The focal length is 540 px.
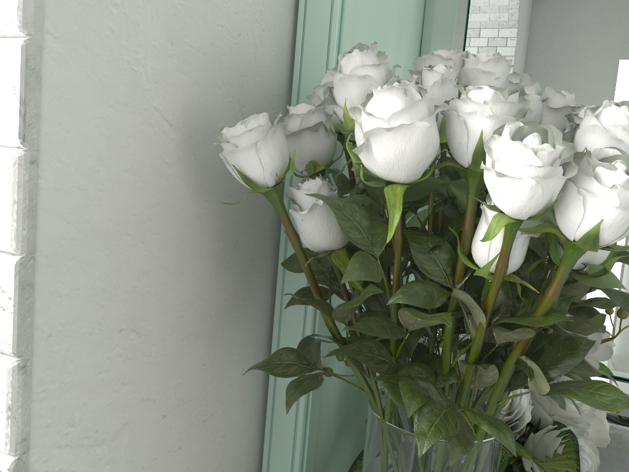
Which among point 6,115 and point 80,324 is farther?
point 80,324

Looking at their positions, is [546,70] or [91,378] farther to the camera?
[546,70]

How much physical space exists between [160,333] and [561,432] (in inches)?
19.5

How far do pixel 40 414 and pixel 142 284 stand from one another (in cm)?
12

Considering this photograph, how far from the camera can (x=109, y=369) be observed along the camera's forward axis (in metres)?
0.43

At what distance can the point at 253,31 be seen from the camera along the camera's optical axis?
568 mm

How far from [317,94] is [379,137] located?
23 cm

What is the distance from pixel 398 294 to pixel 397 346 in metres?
0.09

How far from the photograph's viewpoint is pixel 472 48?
0.98m

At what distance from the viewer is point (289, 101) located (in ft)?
2.17

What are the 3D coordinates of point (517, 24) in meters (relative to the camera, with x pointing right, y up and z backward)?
(0.35, 0.33, -0.95)

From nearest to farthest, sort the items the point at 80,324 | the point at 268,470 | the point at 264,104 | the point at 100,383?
the point at 80,324 < the point at 100,383 < the point at 264,104 < the point at 268,470

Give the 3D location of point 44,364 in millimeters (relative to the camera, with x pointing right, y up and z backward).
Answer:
(-182, -102, -368)

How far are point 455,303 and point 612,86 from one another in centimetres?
67

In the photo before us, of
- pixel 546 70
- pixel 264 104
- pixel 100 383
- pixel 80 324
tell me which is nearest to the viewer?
pixel 80 324

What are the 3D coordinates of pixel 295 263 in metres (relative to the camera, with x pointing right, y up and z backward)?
(-0.02, -0.05, -0.52)

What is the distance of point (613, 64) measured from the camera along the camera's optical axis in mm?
899

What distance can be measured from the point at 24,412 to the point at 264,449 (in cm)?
40

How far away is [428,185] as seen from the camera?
0.43 m

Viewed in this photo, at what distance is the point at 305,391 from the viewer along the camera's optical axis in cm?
46

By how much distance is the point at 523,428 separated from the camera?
68cm

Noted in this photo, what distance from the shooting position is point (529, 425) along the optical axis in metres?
0.74
